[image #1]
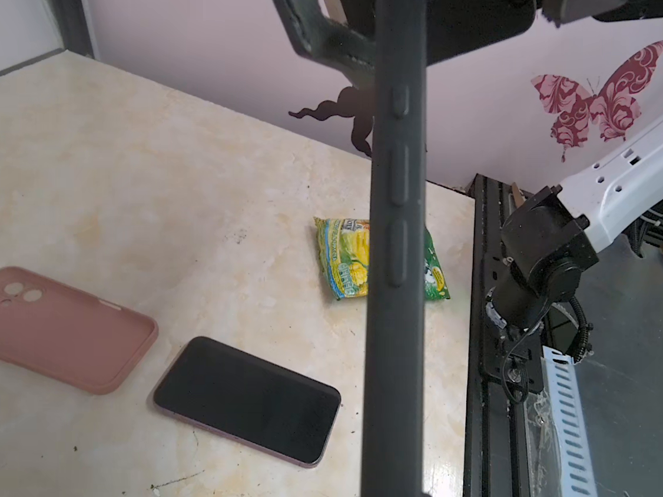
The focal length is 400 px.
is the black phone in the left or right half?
Left
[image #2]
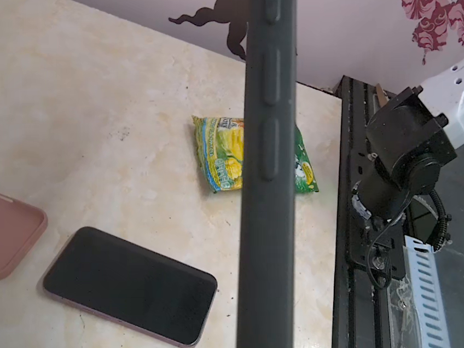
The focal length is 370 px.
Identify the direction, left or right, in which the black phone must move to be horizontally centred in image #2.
Right
